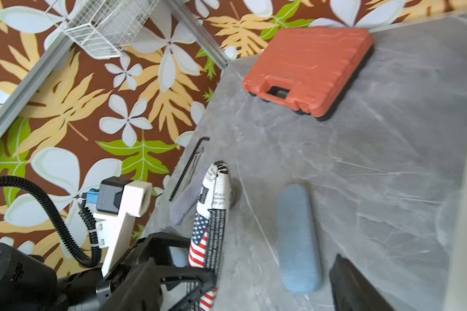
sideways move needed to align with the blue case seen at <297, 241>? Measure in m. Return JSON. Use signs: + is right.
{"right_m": 0.094}
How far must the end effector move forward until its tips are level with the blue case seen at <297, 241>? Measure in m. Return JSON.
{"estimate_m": 0.207}
